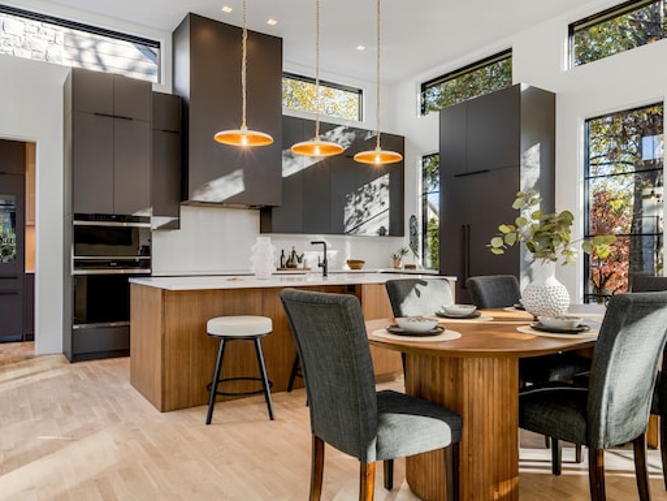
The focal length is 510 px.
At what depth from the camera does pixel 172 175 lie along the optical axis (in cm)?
569

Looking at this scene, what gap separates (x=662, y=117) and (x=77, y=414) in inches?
214

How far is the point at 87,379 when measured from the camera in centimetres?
438

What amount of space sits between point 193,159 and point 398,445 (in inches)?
177

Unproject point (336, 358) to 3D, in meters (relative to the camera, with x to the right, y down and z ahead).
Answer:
(0.01, 0.37, 1.77)

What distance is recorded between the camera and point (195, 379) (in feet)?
11.9

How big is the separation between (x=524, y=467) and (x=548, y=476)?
133mm

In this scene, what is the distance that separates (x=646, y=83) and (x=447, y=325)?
12.8ft

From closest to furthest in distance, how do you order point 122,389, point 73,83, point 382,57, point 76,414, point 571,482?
point 571,482 → point 76,414 → point 122,389 → point 73,83 → point 382,57

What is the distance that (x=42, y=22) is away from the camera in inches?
215

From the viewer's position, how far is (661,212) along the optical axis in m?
4.69

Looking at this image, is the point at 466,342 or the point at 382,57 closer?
the point at 466,342

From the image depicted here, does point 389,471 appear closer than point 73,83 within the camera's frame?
Yes

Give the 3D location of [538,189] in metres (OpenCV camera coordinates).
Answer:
(2.18, -0.65, 5.39)

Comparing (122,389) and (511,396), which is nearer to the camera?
(511,396)

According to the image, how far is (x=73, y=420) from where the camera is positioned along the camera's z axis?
10.8ft

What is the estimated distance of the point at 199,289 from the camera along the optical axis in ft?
11.4

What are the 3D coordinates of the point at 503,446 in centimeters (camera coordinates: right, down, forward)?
(67, 77, 201)

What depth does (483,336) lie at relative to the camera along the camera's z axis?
215 centimetres

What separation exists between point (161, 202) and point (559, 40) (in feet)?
15.4

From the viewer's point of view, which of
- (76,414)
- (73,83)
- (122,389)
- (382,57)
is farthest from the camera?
(382,57)

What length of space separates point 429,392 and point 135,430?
191 cm

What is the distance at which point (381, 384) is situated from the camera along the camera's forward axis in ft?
14.0
